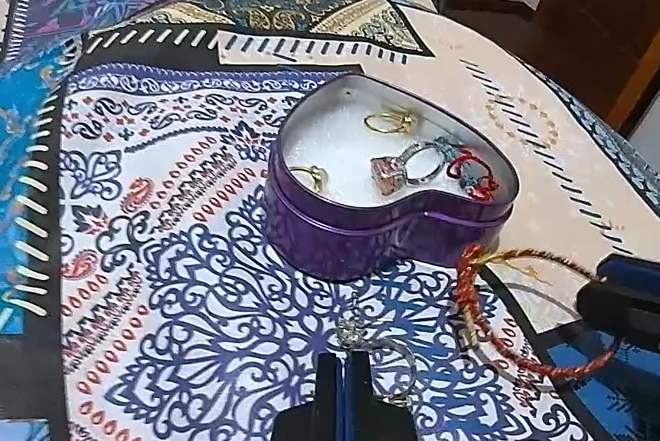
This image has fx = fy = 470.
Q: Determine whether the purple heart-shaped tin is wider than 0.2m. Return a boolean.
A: False
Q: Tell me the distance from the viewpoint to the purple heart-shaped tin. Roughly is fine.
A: About 0.16m
